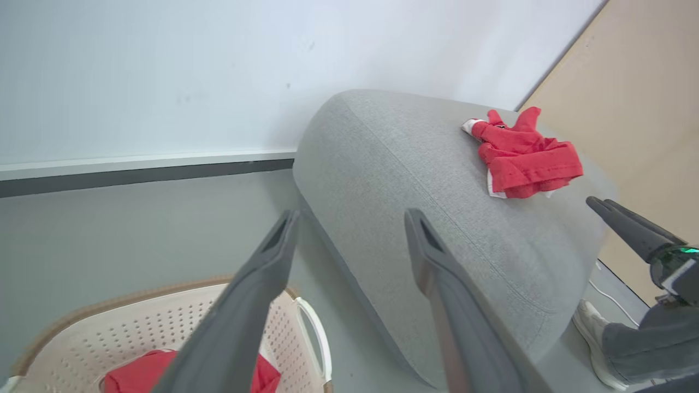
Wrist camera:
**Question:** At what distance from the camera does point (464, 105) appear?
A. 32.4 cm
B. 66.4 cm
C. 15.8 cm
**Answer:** B

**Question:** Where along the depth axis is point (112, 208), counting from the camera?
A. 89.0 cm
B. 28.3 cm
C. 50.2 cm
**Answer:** C

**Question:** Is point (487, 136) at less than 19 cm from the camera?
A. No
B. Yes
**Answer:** A

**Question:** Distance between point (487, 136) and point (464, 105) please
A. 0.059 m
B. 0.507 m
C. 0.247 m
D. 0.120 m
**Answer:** C

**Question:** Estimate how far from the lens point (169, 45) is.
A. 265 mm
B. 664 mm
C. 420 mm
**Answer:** C

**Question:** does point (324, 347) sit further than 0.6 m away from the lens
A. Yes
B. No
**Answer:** B

